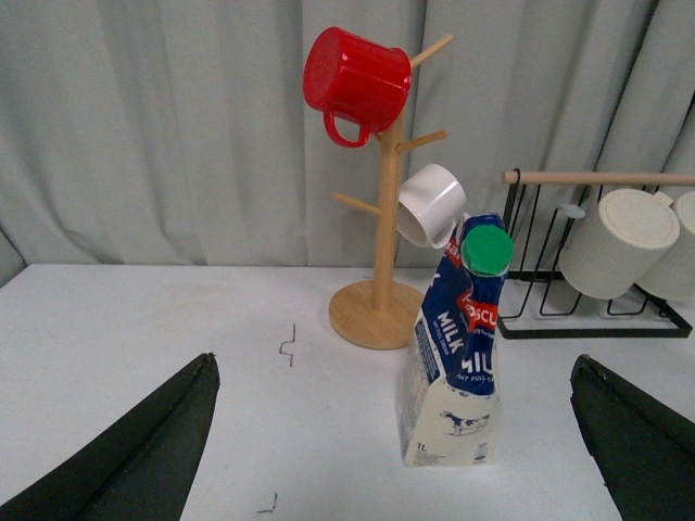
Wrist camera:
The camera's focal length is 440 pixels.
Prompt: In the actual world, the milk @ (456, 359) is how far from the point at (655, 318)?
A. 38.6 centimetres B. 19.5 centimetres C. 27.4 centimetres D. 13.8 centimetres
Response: A

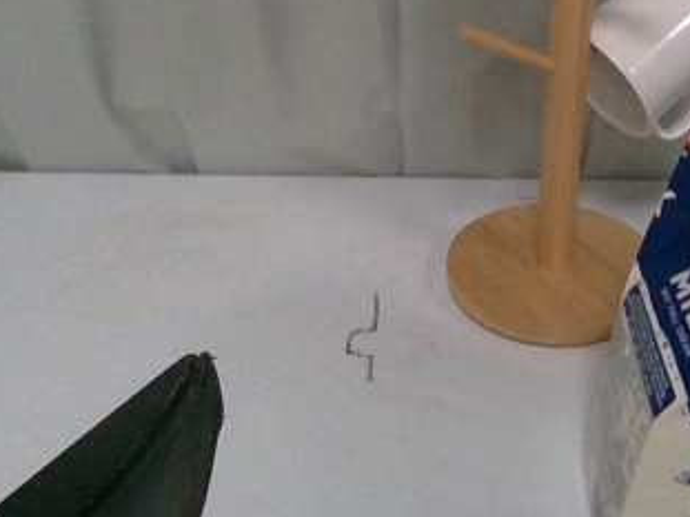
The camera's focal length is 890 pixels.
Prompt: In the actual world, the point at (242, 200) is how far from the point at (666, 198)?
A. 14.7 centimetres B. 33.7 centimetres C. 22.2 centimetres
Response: B

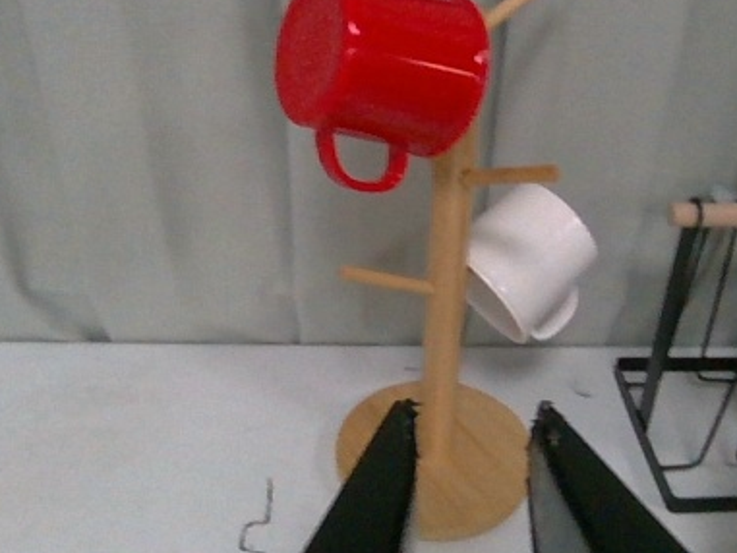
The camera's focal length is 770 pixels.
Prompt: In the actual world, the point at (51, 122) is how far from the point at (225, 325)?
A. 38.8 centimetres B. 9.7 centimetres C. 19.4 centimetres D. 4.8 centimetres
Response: C

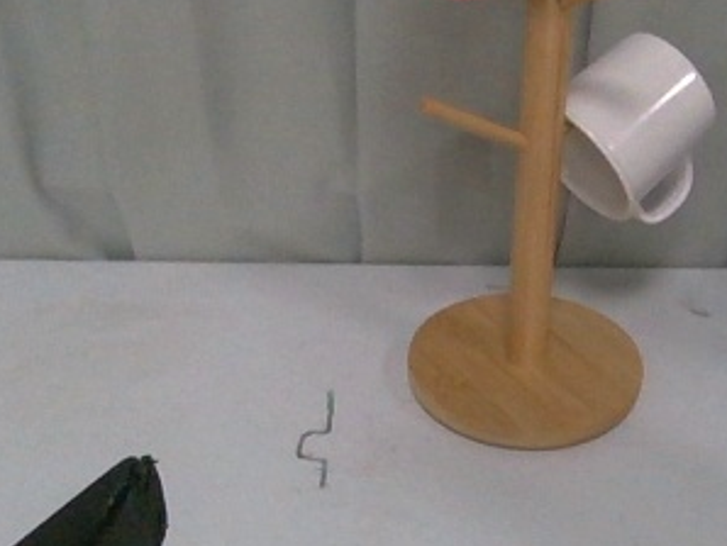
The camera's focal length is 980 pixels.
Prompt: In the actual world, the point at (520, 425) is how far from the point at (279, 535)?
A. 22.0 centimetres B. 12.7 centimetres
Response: B

